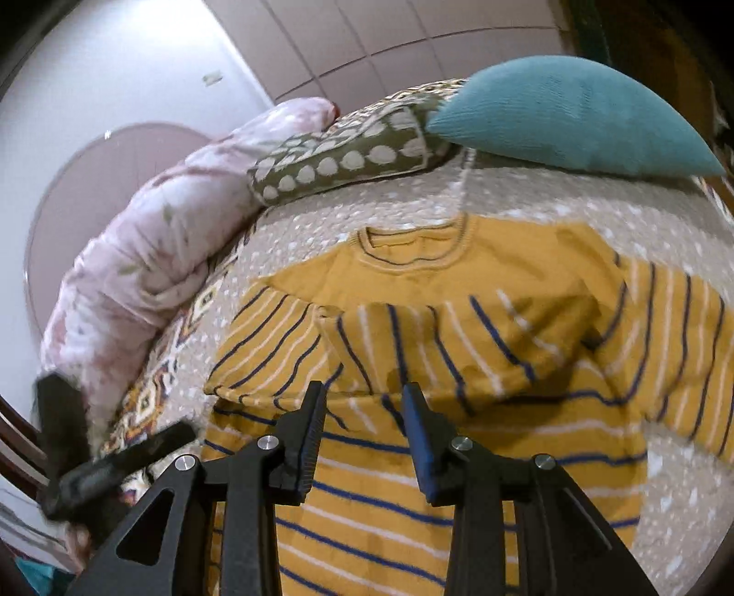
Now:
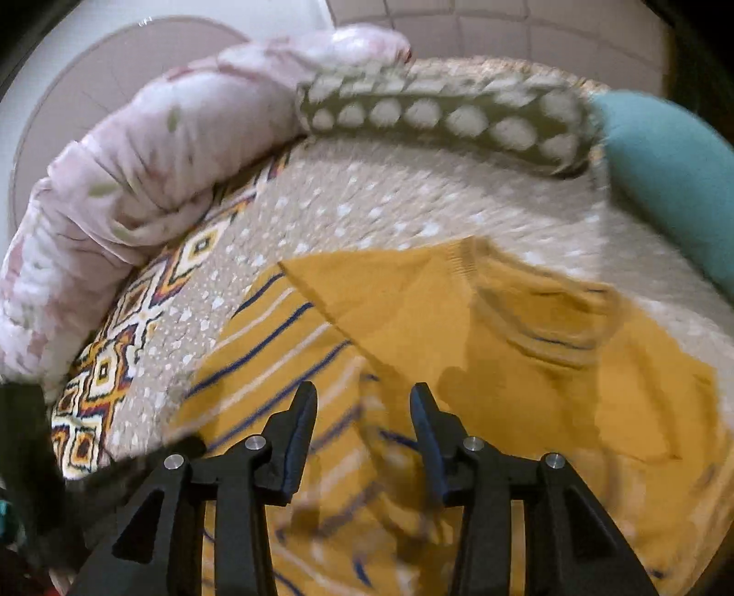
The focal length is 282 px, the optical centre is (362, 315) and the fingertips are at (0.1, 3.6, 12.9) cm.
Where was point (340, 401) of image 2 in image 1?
[306, 333]
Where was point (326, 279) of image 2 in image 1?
[285, 282]
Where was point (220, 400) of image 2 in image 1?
[238, 361]
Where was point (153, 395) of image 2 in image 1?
[186, 392]
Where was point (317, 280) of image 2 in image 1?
[281, 284]
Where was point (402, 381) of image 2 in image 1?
[333, 311]
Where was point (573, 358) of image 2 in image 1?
[432, 265]
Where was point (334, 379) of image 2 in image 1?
[307, 326]
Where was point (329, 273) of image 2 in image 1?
[286, 279]
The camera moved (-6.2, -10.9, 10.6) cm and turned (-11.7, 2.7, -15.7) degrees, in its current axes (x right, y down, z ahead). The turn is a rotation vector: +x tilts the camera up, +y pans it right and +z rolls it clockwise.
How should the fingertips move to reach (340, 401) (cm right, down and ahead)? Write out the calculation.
Match in image 1: (306, 333)
Lens distortion: small
Without the rotation = (306, 333) rotated by (11.7, -2.7, 15.7) degrees = (296, 258)
Parallax in y = 258 - 401 = -143 px
Pixels from centre = 258 - 315 = -57 px
Depth = (focal length * move down - pixels from centre * move ahead) / parallax = (282 * (-10.9) - (-57) * 10.6) / (-143) = (-3073.8 - (-604.2)) / (-143) = -2469.6 / (-143) = 17.3 cm
Right of the camera = (x - centre x) * depth / focal length = (340 - 362) * 17.3 / 282 = -1.3 cm
Down from the camera = (y - centre y) * depth / focal length = (401 - 315) * 17.3 / 282 = 5.3 cm
From the fingertips = (right, down, depth) - fingertips = (-1.3, 5.3, 17.3) - (0.1, 3.6, 12.9) = (-1.4, 1.7, 4.4) cm
Between the fingers? no
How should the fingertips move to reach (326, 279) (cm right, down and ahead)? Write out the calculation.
Match in image 1: (285, 282)
Lens distortion: small
Without the rotation = (285, 282) rotated by (11.7, -2.7, 15.7) degrees = (287, 198)
Parallax in y = 198 - 279 = -81 px
Pixels from centre = 198 - 315 = -117 px
Depth = (focal length * move down - pixels from centre * move ahead) / parallax = (282 * (-10.9) - (-117) * 10.6) / (-81) = (-3073.8 - (-1240.2)) / (-81) = -1833.6 / (-81) = 22.6 cm
Right of the camera = (x - centre x) * depth / focal length = (326 - 362) * 22.6 / 282 = -2.9 cm
Down from the camera = (y - centre y) * depth / focal length = (279 - 315) * 22.6 / 282 = -2.9 cm
From the fingertips = (right, down, depth) - fingertips = (-2.9, -2.9, 22.6) - (0.1, 3.6, 12.9) = (-3.0, -6.5, 9.7) cm
Between the fingers? no
